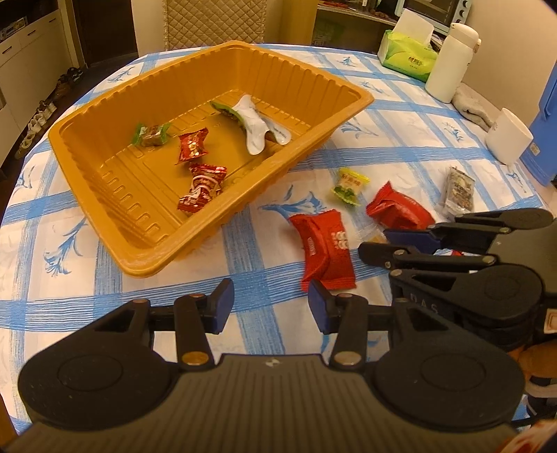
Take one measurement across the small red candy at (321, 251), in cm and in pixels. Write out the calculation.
True span ≈ 3.2 cm
Endpoints: (305, 254), (348, 247)
Span in the image = √((348 − 305)² + (254 − 247)²) = 44 px
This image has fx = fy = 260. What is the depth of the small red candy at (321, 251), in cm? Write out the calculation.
Depth = focal length × true span / span in the image = 260 × 3.2 / 44 = 18.9 cm
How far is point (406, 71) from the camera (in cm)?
46.2
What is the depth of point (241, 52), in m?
0.29
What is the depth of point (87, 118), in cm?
20.0
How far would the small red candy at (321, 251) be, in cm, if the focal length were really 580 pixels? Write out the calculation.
Depth = focal length × true span / span in the image = 580 × 3.2 / 44 = 42.2 cm
